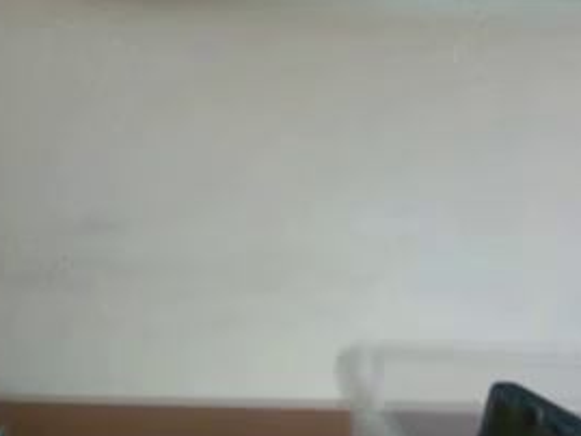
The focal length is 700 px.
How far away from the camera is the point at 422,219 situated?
26.27 inches

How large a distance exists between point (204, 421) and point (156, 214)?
0.619 ft

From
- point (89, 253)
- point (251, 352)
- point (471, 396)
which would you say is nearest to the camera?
point (471, 396)

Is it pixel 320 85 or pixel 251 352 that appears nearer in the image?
pixel 320 85

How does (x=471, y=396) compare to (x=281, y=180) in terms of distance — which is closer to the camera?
(x=471, y=396)

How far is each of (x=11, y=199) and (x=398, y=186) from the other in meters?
0.345

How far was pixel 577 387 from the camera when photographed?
512mm

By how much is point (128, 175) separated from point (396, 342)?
29.1 cm

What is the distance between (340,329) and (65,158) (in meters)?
0.295

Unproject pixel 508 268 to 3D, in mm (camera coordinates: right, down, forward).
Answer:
(192, 45, 693)

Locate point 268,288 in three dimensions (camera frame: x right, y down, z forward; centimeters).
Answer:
(-2.2, 6.3, 65.4)

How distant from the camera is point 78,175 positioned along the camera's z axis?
23.59 inches

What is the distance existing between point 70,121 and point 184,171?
11.0 centimetres

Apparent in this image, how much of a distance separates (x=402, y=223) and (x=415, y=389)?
0.210 m

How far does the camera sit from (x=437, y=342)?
2.281ft

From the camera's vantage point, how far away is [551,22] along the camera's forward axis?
651mm

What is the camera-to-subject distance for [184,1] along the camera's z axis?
58.5 centimetres

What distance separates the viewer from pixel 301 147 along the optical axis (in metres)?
0.632

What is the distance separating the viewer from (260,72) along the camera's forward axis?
611 millimetres

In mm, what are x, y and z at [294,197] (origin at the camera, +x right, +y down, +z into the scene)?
(1, -19, 640)

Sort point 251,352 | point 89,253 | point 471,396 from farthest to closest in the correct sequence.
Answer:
point 251,352
point 89,253
point 471,396

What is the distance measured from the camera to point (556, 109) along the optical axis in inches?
26.32

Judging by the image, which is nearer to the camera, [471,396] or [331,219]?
[471,396]
